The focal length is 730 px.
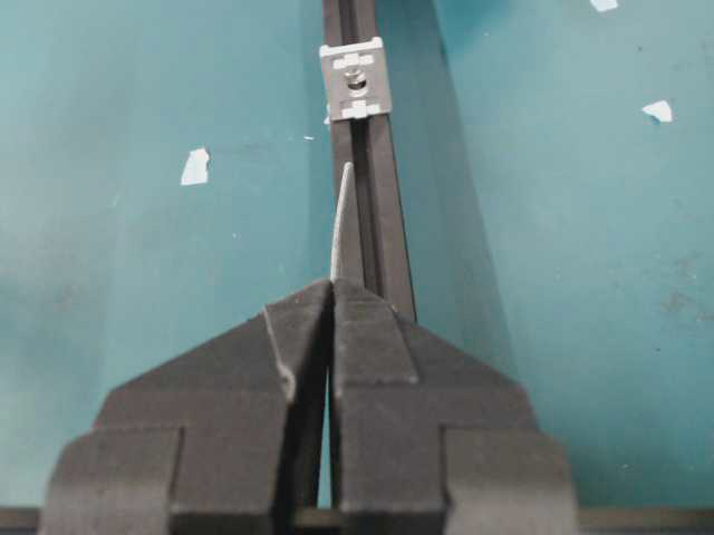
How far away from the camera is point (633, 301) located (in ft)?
0.749

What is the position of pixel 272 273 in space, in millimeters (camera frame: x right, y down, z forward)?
(-28, -1, 253)

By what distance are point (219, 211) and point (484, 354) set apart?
0.114 metres

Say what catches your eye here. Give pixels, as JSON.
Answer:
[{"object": "wire", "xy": [338, 225]}]

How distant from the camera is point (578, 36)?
301 millimetres

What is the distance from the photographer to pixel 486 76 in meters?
0.295

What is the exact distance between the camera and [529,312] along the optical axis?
9.10 inches

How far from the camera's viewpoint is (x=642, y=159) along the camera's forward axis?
0.260 meters

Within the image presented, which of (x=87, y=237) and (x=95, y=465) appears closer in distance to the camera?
(x=95, y=465)

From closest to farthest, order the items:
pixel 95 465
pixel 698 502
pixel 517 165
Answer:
pixel 95 465
pixel 698 502
pixel 517 165

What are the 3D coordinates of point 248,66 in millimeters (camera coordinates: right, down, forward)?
(-46, -93, 318)

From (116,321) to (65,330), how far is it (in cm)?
1.8

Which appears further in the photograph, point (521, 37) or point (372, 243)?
point (521, 37)

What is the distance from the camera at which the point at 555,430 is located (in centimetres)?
20.9

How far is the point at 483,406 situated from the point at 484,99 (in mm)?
229

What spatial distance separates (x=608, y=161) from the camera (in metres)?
0.262

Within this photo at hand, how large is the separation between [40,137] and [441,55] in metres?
0.174

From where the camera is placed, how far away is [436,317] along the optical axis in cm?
23.5
